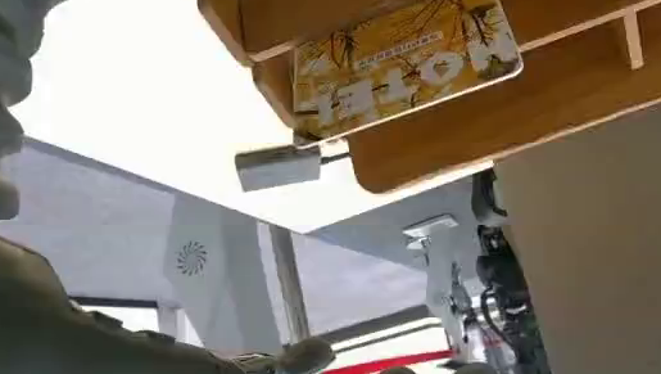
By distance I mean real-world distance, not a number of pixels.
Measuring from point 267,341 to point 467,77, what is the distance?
54.54 inches

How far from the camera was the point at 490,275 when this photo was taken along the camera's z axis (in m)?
2.049

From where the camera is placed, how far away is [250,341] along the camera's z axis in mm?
1382

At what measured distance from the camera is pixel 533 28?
0.499 ft

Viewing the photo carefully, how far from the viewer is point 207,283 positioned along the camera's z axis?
144.3cm

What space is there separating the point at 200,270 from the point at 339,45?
54.30 inches

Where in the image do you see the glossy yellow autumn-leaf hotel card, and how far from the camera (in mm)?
(407, 55), 135 mm

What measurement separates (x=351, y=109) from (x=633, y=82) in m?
0.094

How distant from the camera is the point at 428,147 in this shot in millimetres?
187

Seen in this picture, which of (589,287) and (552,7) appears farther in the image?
(589,287)

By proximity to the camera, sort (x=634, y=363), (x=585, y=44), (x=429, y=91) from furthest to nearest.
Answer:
(x=634, y=363) > (x=585, y=44) > (x=429, y=91)

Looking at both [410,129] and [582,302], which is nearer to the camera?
[410,129]

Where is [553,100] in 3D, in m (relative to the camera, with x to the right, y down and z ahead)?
(0.072, -0.028, 0.172)

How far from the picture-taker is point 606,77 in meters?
0.166

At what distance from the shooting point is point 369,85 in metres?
0.135

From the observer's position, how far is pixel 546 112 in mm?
172

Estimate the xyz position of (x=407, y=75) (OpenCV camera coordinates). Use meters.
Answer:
(0.019, -0.027, 0.131)

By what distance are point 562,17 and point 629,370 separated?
195 millimetres
